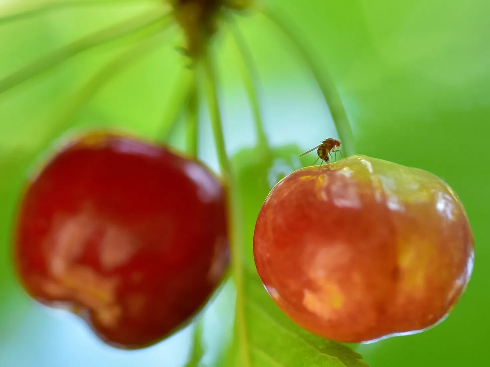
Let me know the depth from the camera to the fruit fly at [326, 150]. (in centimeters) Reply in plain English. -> From the viewpoint of this photo, the fruit fly at [326, 150] is 5.6 centimeters away.
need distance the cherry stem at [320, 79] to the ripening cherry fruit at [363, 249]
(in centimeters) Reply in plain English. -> The cherry stem at [320, 79] and the ripening cherry fruit at [363, 249] are 1.9 centimeters apart.
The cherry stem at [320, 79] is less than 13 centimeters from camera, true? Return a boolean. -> True
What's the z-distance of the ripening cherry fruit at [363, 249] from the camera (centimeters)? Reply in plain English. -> The z-distance from the camera to the ripening cherry fruit at [363, 249] is 4.7 centimeters.
